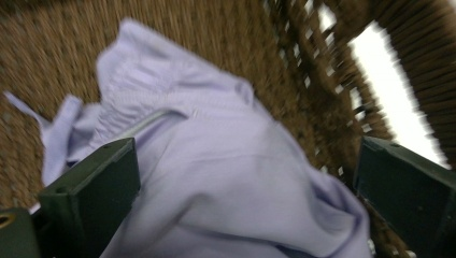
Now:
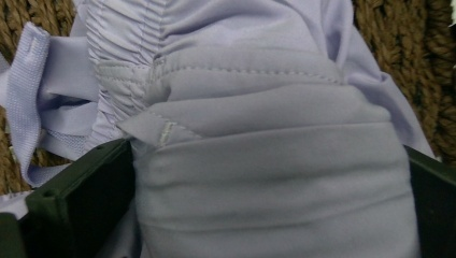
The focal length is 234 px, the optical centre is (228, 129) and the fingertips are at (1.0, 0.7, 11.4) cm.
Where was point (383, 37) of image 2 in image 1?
[276, 102]
